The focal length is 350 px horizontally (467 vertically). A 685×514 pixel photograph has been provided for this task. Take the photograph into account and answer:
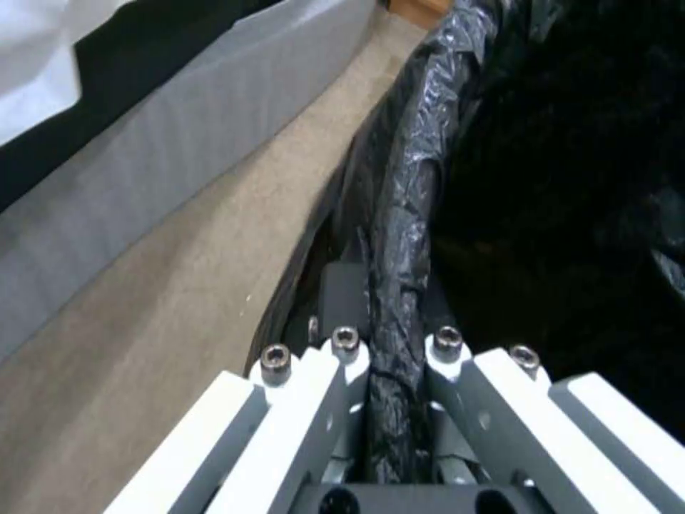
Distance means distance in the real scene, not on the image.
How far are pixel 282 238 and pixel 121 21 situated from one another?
0.324 metres

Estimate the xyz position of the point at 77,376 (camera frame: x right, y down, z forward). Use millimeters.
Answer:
(-327, 112, 424)

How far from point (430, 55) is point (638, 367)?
0.204 meters

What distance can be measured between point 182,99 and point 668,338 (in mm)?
522

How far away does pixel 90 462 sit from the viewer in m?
0.387

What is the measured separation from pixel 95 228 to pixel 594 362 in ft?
1.756

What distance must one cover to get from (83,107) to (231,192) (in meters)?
0.296

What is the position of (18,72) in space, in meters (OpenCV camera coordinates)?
(-0.197, -0.083, 0.209)

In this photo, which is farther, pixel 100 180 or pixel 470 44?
pixel 100 180

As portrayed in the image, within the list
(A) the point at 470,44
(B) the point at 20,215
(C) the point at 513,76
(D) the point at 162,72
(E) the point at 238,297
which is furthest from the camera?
(E) the point at 238,297

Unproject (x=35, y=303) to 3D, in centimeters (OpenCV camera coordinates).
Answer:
(-36.8, 4.3, 41.1)

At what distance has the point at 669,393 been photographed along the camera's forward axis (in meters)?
0.202

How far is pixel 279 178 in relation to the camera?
26.00 inches

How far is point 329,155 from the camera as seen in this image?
71.9cm

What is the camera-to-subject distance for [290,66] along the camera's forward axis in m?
0.634

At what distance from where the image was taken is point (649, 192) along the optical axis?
0.618 feet

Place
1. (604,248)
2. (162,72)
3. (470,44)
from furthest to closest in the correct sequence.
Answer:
(162,72)
(604,248)
(470,44)

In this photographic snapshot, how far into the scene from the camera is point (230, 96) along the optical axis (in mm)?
541

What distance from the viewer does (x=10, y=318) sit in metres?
0.391

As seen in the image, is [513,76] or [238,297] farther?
[238,297]

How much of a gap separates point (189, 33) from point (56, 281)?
0.282 metres

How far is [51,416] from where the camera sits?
1.309 feet

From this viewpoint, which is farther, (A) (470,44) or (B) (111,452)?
(B) (111,452)
